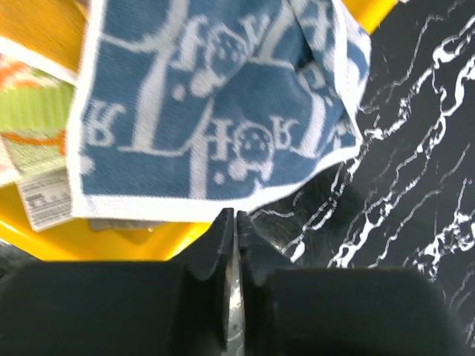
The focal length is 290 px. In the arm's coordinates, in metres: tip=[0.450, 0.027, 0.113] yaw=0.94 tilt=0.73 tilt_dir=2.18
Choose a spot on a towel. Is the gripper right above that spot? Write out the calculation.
Towel: at (211, 107)
Spot straight below the gripper: (220, 202)
Error right in the image ≈ -0.006 m
Error up in the image ≈ 0.057 m
Image right, in the arm's axes = (cos(yaw), sin(yaw)) = (cos(0.94), sin(0.94)) = (0.590, 0.808)
Image up, in the arm's axes = (-sin(yaw), cos(yaw)) = (-0.808, 0.590)
Move = error right · image right + error up · image up = -0.006 · (0.590, 0.808) + 0.057 · (-0.808, 0.590) = (-0.050, 0.029) m
Goal = tip + move = (0.450, 0.027) + (-0.050, 0.029) = (0.400, 0.056) m
Length of the move = √((-0.050)² + 0.029²) = 0.058 m
Lined up (within 0.02 m)? 0.058 ≥ 0.02, so no
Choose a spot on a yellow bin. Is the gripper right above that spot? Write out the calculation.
Yellow bin: at (70, 241)
Spot straight below the gripper: (220, 202)
Error right in the image ≈ -0.091 m
Error up in the image ≈ -0.026 m
Image right, in the arm's axes = (cos(yaw), sin(yaw)) = (cos(0.94), sin(0.94)) = (0.590, 0.808)
Image up, in the arm's axes = (-sin(yaw), cos(yaw)) = (-0.808, 0.590)
Move = error right · image right + error up · image up = -0.091 · (0.590, 0.808) + (-0.026) · (-0.808, 0.590) = (-0.033, -0.089) m
Goal = tip + move = (0.450, 0.027) + (-0.033, -0.089) = (0.417, -0.062) m
Length of the move = √((-0.033)² + (-0.089)²) = 0.095 m
Lined up (within 0.02 m)? 0.095 ≥ 0.02, so no
